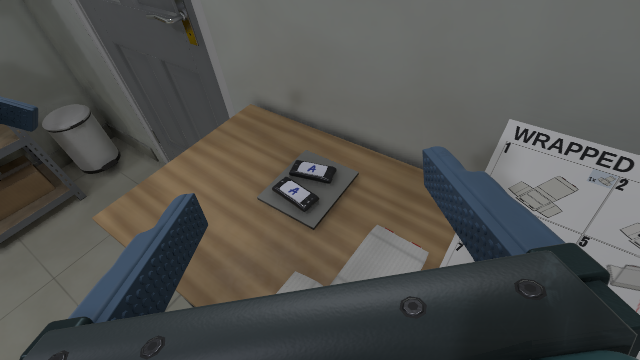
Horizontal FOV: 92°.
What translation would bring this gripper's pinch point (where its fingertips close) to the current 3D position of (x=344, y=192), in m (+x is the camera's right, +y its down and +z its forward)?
(0.062, 0.025, 0.561)

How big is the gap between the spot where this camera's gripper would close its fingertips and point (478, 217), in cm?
7.9

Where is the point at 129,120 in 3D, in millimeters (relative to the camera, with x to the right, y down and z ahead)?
(-1146, -358, 1859)

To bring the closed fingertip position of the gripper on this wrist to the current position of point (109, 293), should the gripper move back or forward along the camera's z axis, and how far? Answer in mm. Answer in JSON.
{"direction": "back", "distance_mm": 57}

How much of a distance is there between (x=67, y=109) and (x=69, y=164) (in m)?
0.45

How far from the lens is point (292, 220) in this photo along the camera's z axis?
0.67 m

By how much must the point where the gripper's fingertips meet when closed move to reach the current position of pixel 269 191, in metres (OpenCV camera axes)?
(-0.112, 0.022, 0.564)

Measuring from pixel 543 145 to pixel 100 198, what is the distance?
7.070ft

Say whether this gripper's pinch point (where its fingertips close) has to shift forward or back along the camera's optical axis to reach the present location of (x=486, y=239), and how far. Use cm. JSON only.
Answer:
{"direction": "back", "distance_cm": 6.0}

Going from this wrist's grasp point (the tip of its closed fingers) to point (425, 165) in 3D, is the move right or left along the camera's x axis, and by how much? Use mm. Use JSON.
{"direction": "right", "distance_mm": 54}

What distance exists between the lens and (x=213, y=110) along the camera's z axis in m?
1.22

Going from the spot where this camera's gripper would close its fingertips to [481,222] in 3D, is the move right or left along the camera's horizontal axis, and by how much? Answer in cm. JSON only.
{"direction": "right", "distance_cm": 5.4}

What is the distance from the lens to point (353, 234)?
63.5 centimetres

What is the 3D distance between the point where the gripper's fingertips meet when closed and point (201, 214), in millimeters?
55

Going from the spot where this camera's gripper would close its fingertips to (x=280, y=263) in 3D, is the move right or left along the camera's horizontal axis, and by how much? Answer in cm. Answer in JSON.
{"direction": "left", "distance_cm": 7.1}

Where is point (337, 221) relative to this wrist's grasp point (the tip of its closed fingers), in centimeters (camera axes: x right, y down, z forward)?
(4.3, 8.4, 50.7)

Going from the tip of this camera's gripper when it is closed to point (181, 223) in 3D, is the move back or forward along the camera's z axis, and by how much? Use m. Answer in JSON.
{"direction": "back", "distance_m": 0.019}

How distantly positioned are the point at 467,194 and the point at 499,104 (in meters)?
0.55

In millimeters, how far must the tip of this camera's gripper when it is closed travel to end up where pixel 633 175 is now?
458

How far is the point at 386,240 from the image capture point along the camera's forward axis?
617mm
